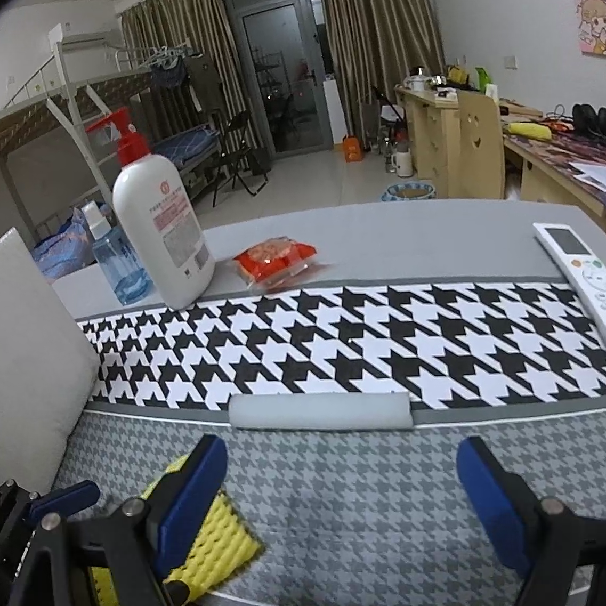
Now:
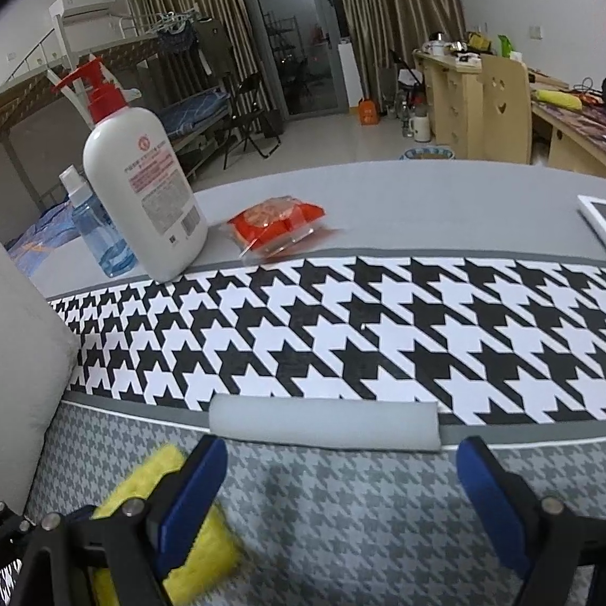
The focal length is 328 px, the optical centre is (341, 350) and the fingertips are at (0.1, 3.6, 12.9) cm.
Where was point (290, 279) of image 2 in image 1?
[289, 306]
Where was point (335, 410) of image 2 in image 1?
[329, 402]
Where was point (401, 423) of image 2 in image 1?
[381, 409]
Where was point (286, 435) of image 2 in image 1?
[292, 422]
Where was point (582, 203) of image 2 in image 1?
[537, 230]
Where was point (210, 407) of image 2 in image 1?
[229, 406]
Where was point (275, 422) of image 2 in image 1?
[283, 413]
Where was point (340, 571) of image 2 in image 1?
[339, 524]
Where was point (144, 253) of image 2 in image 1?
[163, 284]
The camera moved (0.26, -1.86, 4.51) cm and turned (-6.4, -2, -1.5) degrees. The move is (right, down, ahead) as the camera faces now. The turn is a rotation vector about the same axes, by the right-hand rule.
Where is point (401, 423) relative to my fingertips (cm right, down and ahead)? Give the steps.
Same point in image 1: (381, 409)
Lens distortion: small
With the camera's turn undone = (381, 409) rotated by (6.4, 2, 1.5) degrees = (391, 373)
Parallax in y = 373 - 423 = -50 px
Pixels from centre = 373 - 350 = 23 px
Depth = (focal length · move down - pixels from centre · move ahead) / parallax = (328 · (-1.86) - 23 · 4.51) / (-50) = (-610.08 - 103.73) / (-50) = -713.81 / (-50) = 14.3 cm
Right of the camera = (x - centre x) · depth / focal length = (401 - 341) · 14.3 / 328 = 2.6 cm
Down from the camera = (y - centre y) · depth / focal length = (423 - 350) · 14.3 / 328 = 3.2 cm
Offset = (right, down, depth) - fingertips = (2.6, 3.2, 14.3) - (0.1, 3.6, 12.9) = (2.5, -0.4, 1.4) cm
Would closing now pinch that exact spot? maybe
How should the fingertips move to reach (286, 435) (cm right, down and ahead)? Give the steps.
Same point in image 1: (292, 422)
Lens distortion: small
With the camera's turn undone = (292, 422) rotated by (6.4, 2, 1.5) degrees = (303, 383)
Parallax in y = 383 - 435 = -52 px
Pixels from centre = 383 - 350 = 33 px
Depth = (focal length · move down - pixels from centre · move ahead) / parallax = (328 · (-1.86) - 33 · 4.51) / (-52) = (-610.08 - 148.83) / (-52) = -758.91 / (-52) = 14.6 cm
Right of the camera = (x - centre x) · depth / focal length = (286 - 341) · 14.6 / 328 = -2.4 cm
Down from the camera = (y - centre y) · depth / focal length = (435 - 350) · 14.6 / 328 = 3.8 cm
Offset = (right, down, depth) - fingertips = (-2.4, 3.8, 14.6) - (0.1, 3.6, 12.9) = (-2.5, 0.2, 1.7) cm
Would closing now pinch that exact spot? no
